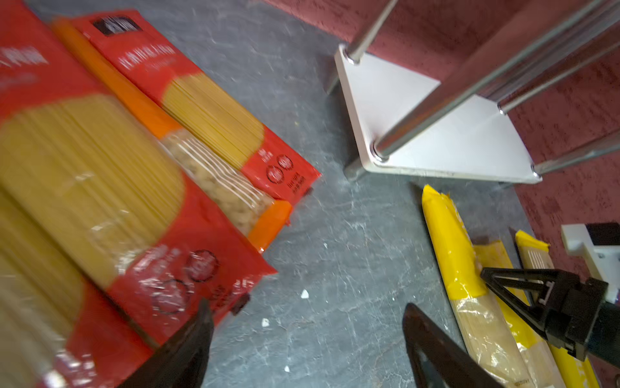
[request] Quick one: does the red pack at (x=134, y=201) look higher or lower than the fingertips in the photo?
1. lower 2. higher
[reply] 2.
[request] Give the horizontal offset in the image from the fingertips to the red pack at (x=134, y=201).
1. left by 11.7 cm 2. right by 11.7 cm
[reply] 1.
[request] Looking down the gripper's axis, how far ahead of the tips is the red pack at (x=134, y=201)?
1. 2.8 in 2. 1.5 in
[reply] 1.
